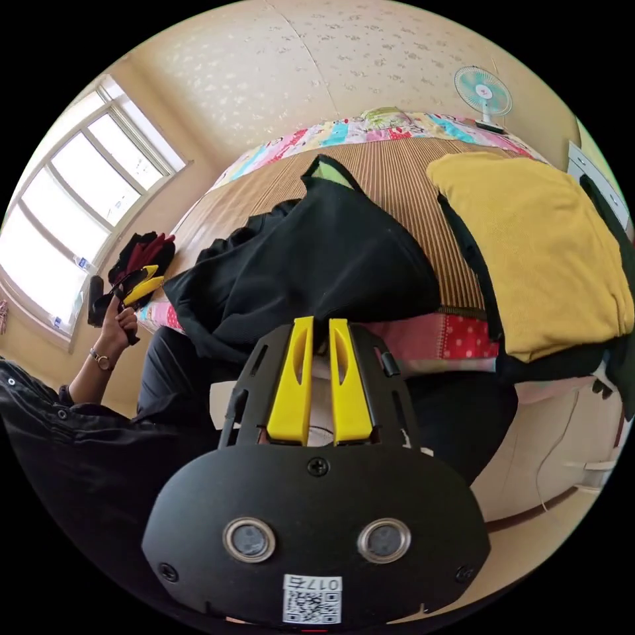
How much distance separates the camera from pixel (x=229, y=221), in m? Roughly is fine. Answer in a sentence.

From the viewpoint of this photo, pixel (x=229, y=221) is 0.72 m away.

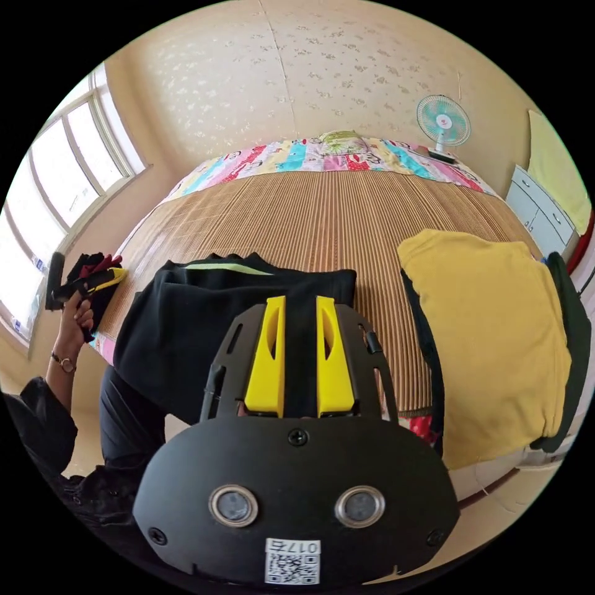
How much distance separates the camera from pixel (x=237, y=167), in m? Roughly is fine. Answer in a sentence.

From the viewpoint of this photo, pixel (x=237, y=167) is 1.06 m away.

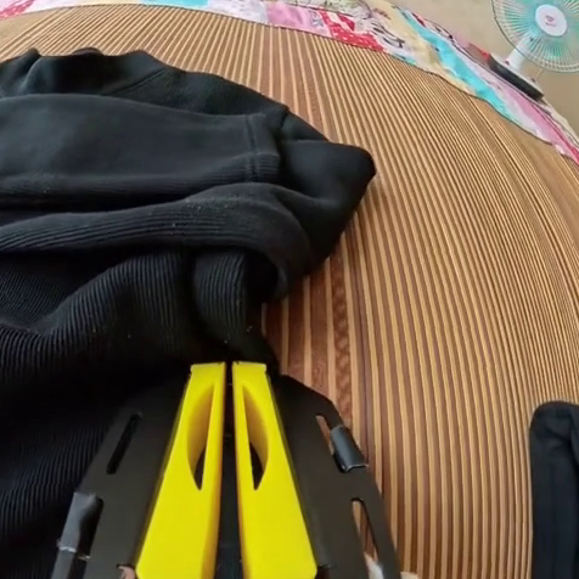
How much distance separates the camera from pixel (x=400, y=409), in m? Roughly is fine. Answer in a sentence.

From the viewpoint of this photo, pixel (x=400, y=409) is 0.23 m away.

